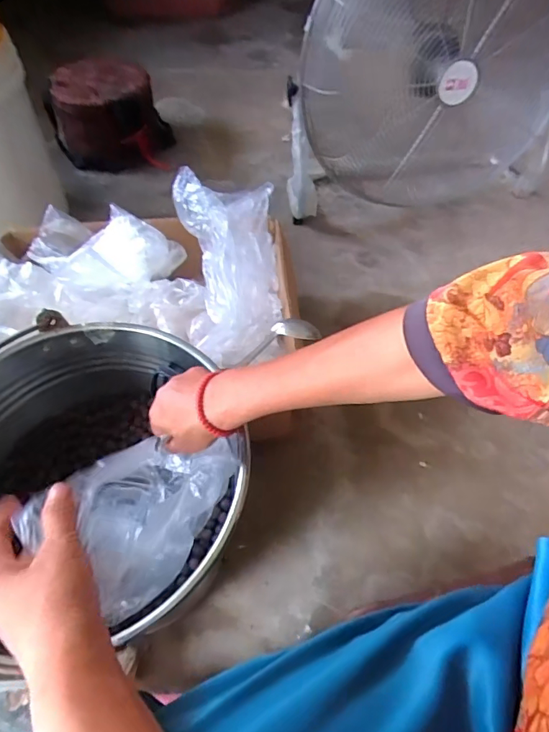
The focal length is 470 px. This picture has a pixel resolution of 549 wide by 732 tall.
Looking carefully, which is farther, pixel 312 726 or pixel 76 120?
pixel 76 120

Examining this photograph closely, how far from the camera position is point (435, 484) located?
752 mm

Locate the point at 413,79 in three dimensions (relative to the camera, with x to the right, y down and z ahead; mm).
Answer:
(261, -535, 883)

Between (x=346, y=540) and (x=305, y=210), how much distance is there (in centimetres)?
74.4

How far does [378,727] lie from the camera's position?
229 mm

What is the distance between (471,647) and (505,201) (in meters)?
1.165

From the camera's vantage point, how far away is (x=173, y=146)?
4.366ft

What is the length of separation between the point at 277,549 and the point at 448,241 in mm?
809

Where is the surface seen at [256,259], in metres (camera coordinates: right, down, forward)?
(-0.027, -0.164, 0.725)

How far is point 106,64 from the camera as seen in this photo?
124.6cm

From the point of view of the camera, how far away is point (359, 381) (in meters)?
0.352

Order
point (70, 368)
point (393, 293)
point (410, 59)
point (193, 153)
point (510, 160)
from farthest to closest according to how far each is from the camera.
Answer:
point (193, 153)
point (510, 160)
point (393, 293)
point (410, 59)
point (70, 368)

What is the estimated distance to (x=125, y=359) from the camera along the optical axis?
0.576m

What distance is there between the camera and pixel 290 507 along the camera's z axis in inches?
28.48

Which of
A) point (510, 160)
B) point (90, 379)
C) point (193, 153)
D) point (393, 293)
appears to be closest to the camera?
point (90, 379)

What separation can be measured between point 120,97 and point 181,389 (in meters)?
1.024

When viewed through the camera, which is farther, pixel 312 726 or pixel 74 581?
pixel 74 581

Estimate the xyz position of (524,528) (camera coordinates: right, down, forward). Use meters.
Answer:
(0.369, 0.240, 0.696)

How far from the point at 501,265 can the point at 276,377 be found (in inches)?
7.11

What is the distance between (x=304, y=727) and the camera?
0.749 feet

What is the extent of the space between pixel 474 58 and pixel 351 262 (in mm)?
436

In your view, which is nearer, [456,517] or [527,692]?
[527,692]

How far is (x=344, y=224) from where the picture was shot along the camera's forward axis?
45.26 inches
